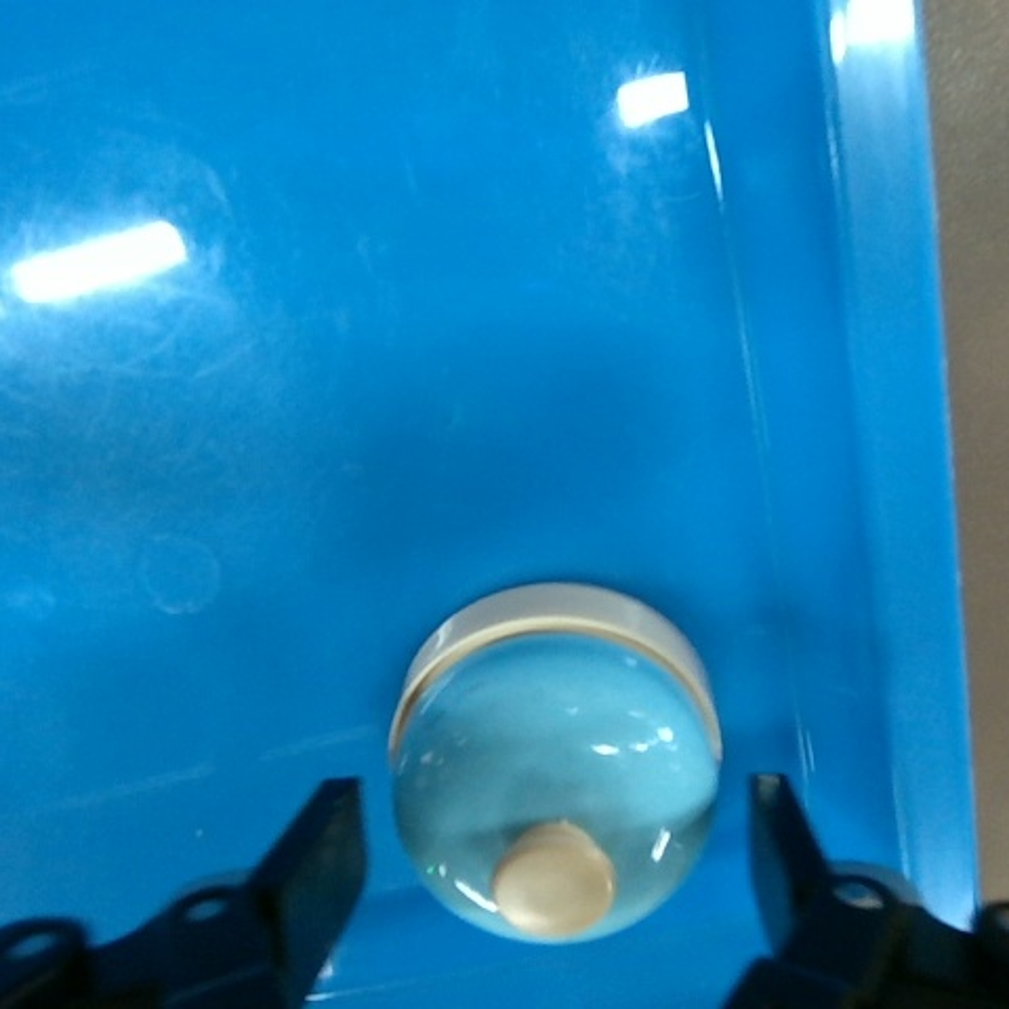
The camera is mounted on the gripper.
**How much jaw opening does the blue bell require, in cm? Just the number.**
6.0

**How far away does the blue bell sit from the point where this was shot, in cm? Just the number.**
13.1

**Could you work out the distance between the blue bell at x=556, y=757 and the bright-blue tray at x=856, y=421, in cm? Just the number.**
7.1

